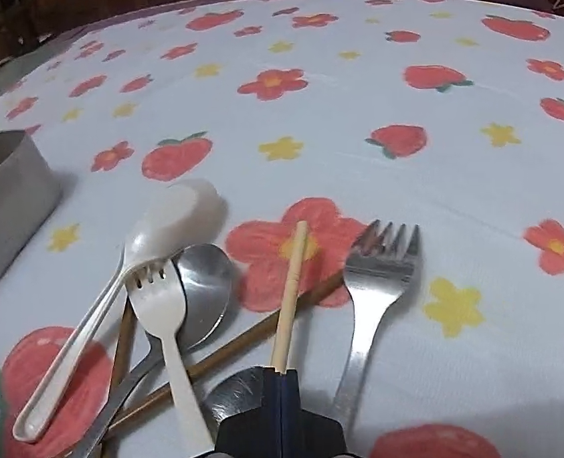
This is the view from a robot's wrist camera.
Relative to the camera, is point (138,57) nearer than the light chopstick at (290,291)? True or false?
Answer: False.
